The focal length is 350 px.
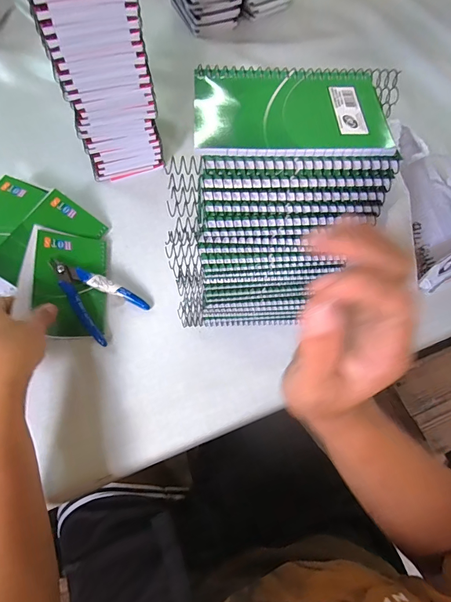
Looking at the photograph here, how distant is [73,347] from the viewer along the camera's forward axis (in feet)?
1.303

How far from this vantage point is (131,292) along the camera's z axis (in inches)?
16.66

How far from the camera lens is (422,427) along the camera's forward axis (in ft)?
3.288

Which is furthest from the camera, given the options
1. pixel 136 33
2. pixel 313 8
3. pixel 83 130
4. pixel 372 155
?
pixel 313 8

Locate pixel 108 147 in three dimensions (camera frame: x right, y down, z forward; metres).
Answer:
(-0.155, -0.205, 0.462)

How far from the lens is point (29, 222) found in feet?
1.386

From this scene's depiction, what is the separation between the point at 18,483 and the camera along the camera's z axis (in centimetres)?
27.2

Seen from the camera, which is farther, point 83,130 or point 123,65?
point 83,130

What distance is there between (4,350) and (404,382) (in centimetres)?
105.6

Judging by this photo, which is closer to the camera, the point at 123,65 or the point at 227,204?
the point at 227,204

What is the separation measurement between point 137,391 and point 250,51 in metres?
0.632

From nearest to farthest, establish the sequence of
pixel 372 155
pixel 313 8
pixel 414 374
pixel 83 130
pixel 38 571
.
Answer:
pixel 372 155, pixel 38 571, pixel 83 130, pixel 313 8, pixel 414 374

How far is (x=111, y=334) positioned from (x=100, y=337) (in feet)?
0.051

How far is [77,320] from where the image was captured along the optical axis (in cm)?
39.7

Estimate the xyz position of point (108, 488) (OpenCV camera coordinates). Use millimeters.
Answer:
(-173, 276, 512)

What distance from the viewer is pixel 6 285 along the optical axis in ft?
1.310

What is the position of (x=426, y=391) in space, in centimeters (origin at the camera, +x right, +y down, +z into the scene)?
(59.6, 26.7, 102.8)

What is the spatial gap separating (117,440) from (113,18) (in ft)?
1.380

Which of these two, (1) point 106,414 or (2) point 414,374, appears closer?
(1) point 106,414

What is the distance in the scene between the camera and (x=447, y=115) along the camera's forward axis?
557mm

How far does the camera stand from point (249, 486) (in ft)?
1.649

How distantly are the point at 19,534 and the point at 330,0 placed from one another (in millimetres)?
1042

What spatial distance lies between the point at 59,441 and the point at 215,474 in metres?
0.241
